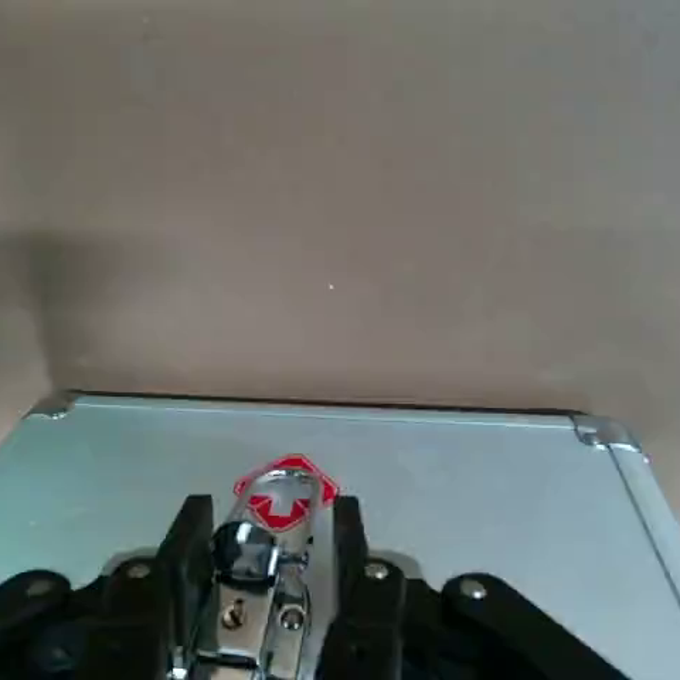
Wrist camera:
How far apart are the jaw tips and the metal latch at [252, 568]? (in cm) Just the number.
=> 2.5
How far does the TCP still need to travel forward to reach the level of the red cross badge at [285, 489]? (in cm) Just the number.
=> 1.2
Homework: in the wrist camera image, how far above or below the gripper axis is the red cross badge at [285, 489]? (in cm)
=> up 0.6
